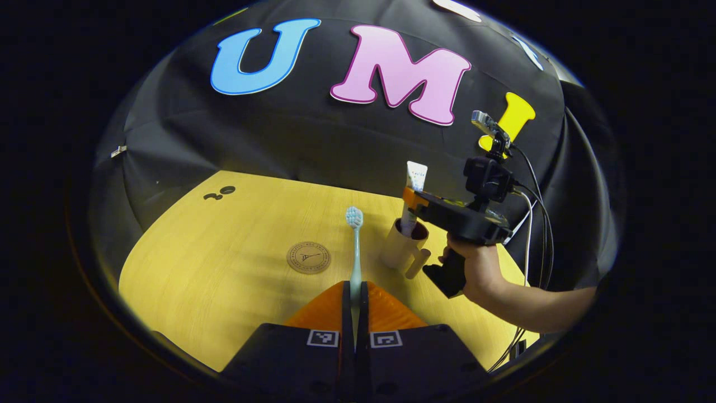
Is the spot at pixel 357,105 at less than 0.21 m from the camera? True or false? False.
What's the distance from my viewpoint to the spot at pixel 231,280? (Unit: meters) 0.235 m.
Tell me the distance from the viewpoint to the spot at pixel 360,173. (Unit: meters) 0.568 m.
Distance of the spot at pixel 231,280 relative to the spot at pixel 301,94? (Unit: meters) 0.504 m.
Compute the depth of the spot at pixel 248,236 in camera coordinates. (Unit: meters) 0.338 m.
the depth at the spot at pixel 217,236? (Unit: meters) 0.306 m.
